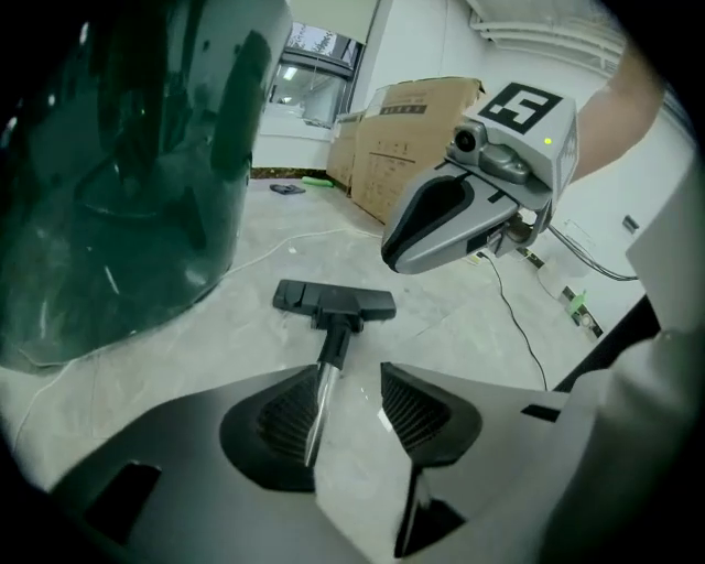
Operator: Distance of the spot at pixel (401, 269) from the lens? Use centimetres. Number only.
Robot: 12.2
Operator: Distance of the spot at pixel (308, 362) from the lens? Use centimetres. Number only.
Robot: 26.1
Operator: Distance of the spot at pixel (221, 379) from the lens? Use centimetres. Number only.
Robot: 20.1
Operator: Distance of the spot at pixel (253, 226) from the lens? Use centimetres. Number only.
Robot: 53.7
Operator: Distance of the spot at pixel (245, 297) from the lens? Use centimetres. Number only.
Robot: 32.1
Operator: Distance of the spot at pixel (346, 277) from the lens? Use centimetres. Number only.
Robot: 44.1
